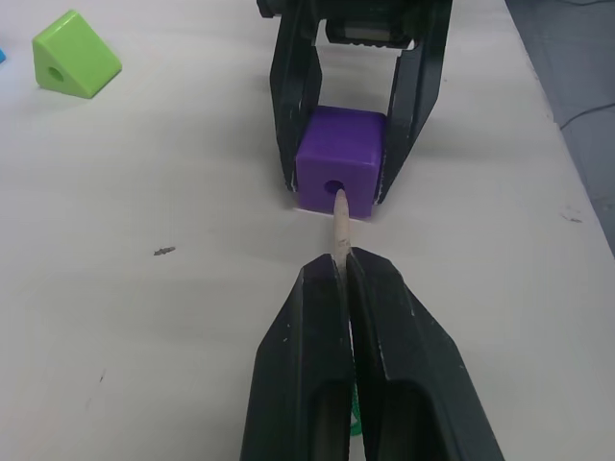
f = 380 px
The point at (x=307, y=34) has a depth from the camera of 13.8 cm.
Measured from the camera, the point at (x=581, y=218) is 14.6 cm away.
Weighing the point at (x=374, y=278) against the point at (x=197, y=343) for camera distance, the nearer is the point at (x=374, y=278).
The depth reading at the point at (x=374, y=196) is 13.6 cm.
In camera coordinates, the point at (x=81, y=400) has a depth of 10.9 cm.
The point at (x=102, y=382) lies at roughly 11.2 cm from the camera.
